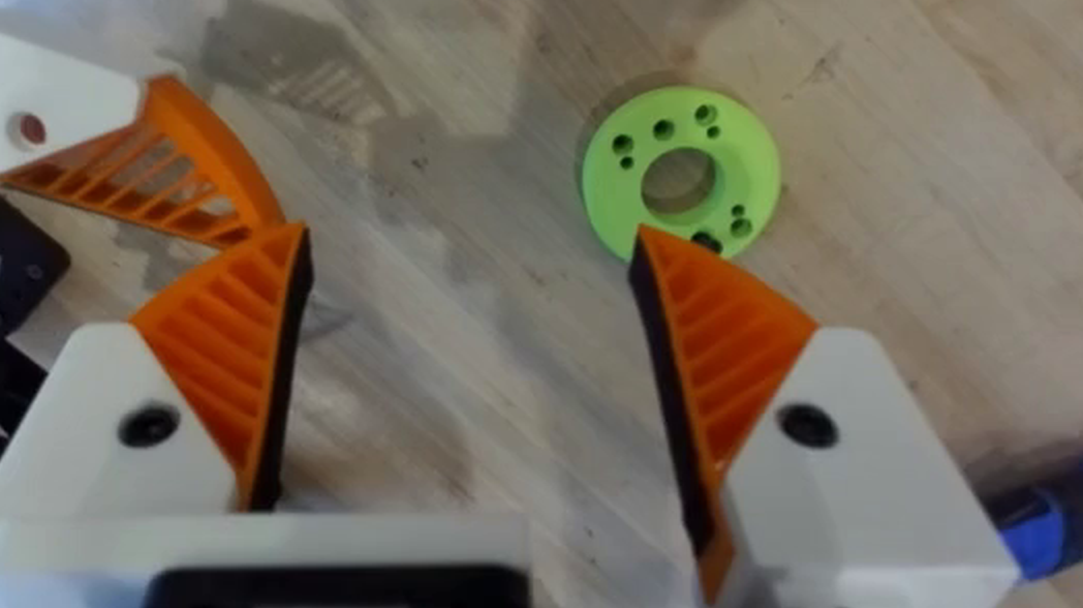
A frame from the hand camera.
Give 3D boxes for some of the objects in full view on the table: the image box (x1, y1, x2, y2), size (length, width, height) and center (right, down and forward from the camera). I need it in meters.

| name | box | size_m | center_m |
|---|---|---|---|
| green round plastic disc | [581, 87, 781, 261] | [0.087, 0.077, 0.020] | [0.063, -0.064, 0.355] |

